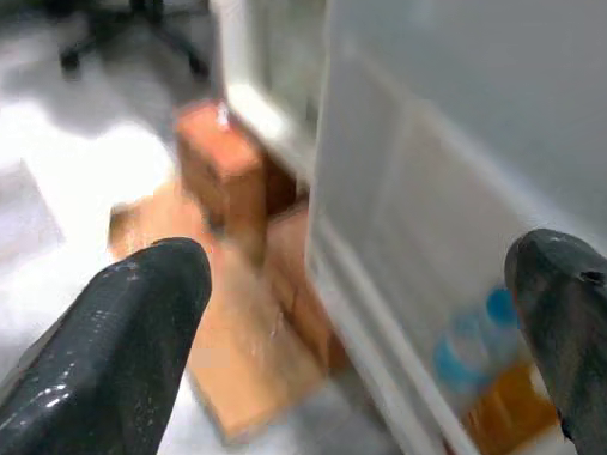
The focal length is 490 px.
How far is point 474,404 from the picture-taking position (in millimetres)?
438

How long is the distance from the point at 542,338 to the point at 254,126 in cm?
86.1

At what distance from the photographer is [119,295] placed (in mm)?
71

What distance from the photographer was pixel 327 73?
1.436 feet

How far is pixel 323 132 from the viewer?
0.486 meters

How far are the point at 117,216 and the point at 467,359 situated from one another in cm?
85.2

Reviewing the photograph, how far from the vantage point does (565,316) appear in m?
0.077

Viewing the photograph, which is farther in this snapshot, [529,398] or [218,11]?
[218,11]

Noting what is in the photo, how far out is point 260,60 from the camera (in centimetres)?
93.6

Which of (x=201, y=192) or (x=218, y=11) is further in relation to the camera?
(x=201, y=192)

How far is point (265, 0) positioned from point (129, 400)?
34.83 inches

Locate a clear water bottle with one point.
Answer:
(468, 347)

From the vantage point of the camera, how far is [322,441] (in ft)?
2.623

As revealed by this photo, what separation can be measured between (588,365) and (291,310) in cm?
82.1

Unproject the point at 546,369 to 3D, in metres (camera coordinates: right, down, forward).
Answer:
(0.044, 0.026, 0.085)

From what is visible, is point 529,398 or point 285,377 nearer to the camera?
point 529,398

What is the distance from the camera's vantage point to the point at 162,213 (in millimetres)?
1077

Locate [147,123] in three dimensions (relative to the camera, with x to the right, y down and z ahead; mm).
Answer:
(-401, -268, 1279)
